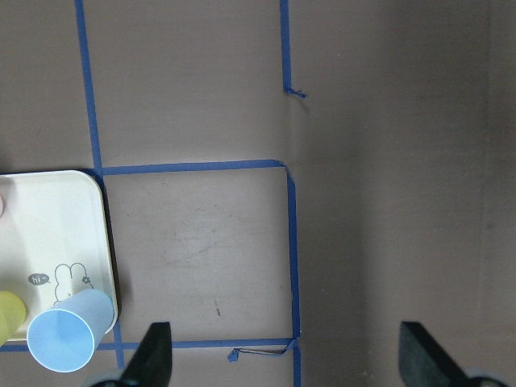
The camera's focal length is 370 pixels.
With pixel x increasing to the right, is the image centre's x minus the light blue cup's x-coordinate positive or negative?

positive

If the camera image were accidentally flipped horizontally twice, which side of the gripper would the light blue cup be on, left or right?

left

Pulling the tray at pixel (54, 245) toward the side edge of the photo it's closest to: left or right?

left

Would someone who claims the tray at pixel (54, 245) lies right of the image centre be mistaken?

yes

